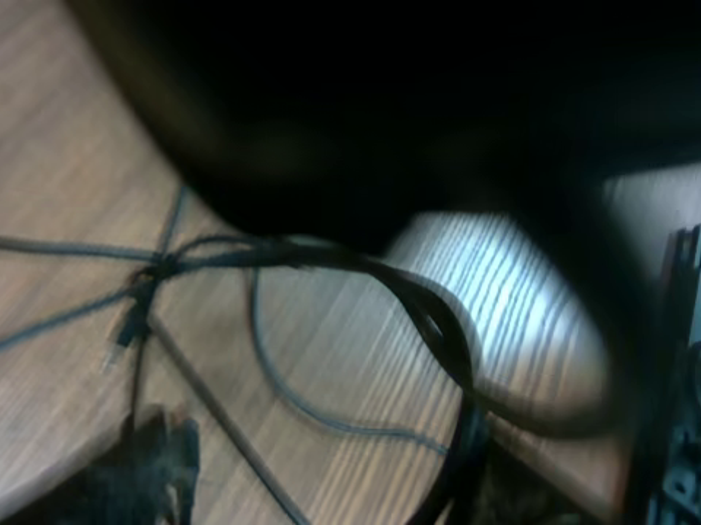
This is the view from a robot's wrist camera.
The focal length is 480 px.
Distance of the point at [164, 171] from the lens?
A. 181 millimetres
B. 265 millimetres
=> B. 265 millimetres
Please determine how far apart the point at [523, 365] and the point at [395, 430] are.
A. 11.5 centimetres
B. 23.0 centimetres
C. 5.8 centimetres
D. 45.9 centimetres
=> A. 11.5 centimetres
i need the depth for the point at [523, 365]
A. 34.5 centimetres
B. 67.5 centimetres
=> A. 34.5 centimetres
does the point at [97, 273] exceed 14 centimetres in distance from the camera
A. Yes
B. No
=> A. Yes
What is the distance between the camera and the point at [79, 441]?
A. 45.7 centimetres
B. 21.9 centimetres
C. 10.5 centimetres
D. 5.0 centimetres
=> B. 21.9 centimetres
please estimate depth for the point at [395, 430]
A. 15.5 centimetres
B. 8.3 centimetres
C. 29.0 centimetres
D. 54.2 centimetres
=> C. 29.0 centimetres
